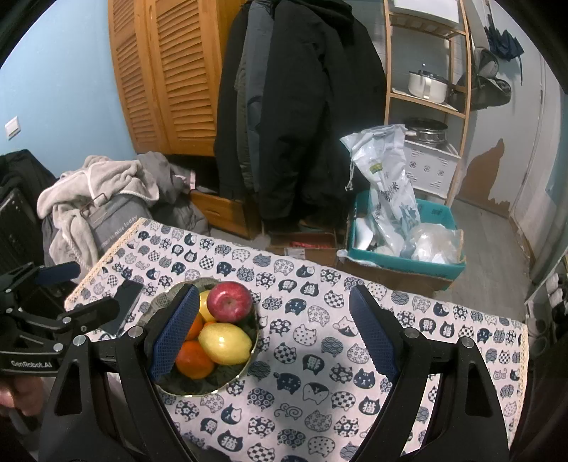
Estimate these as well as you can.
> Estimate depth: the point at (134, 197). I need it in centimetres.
Roughly 61 centimetres
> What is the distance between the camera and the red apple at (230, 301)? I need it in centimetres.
Roughly 32 centimetres
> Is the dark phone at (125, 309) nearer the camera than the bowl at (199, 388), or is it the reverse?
The bowl
